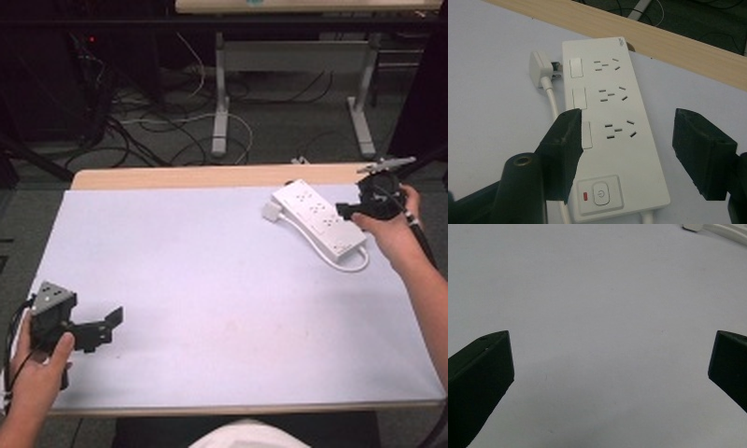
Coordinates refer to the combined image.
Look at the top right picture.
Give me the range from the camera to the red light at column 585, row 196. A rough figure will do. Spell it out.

Eighteen centimetres.

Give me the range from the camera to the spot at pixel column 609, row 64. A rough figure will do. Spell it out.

Twenty-five centimetres.

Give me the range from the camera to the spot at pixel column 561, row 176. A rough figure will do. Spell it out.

Seven centimetres.

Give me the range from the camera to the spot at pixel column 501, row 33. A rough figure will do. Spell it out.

Thirty-two centimetres.

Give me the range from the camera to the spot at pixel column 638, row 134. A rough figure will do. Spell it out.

Twenty centimetres.

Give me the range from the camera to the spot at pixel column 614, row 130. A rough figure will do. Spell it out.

Twenty-one centimetres.

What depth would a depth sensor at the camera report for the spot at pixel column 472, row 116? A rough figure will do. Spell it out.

Twenty-four centimetres.

